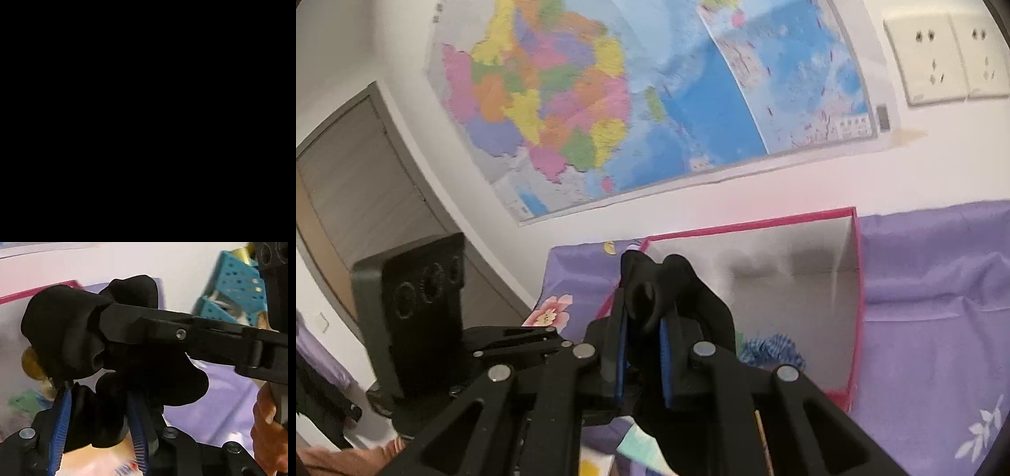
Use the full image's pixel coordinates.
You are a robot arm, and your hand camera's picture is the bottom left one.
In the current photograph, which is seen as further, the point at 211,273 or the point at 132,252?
the point at 211,273

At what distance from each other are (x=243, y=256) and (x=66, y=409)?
0.81 meters

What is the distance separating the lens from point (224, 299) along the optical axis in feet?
2.63

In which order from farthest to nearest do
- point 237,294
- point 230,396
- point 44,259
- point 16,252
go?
point 237,294 → point 230,396 → point 44,259 → point 16,252

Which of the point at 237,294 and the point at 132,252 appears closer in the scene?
the point at 132,252

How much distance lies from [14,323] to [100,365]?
7.91 inches

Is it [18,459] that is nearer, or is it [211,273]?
[18,459]

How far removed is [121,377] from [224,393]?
327 mm

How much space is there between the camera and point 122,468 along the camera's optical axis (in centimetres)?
19.2

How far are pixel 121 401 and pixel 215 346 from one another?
0.06m

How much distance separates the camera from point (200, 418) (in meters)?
0.33

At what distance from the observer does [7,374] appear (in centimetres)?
23.7

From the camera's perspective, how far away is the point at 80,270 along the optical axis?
0.33 meters

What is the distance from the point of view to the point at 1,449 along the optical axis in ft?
0.19

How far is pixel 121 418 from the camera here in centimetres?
11.4

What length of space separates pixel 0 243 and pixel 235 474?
31.2cm

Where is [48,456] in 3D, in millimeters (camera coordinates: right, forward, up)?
(-31, 64, -35)

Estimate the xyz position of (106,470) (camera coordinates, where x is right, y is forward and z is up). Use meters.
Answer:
(-0.031, 0.184, -0.108)

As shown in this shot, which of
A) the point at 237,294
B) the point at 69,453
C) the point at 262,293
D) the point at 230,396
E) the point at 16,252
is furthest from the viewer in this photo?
the point at 237,294

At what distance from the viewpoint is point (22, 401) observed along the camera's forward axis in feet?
0.66

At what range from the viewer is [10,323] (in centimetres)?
23.6

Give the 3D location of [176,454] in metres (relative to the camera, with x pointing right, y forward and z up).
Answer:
(0.012, 0.068, -0.033)
